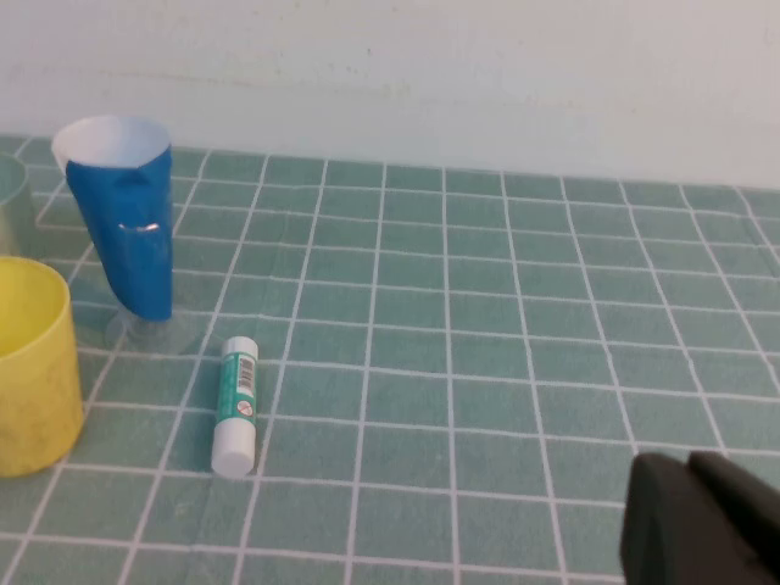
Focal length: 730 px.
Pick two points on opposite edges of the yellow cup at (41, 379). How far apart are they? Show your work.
Physical span ≈ 10.0 cm
Edge pixels: (41, 263), (41, 469)
Span in pixels = 469 - 263 = 206 px
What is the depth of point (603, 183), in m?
0.626
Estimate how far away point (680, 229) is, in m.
0.578
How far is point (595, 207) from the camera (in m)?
0.596
